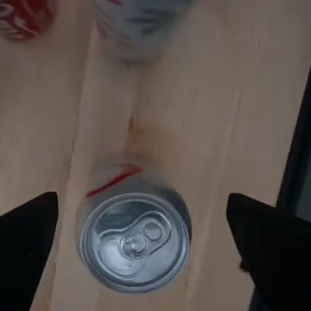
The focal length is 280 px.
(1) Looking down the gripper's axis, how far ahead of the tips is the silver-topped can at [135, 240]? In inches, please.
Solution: 0.7 inches
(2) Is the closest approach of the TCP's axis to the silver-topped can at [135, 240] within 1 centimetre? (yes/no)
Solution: No
